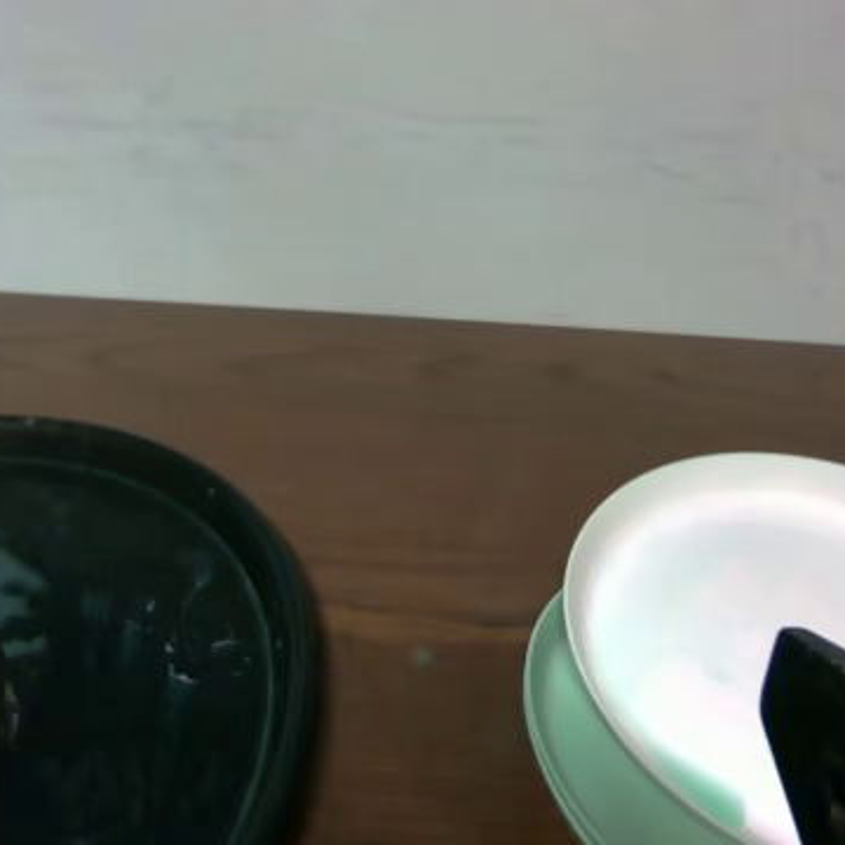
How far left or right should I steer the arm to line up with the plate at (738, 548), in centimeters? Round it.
Something like 15 cm to the right.
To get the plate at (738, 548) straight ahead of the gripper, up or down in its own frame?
It's down in the gripper's frame.
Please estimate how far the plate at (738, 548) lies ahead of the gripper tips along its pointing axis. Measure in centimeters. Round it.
Around 20 cm to go.
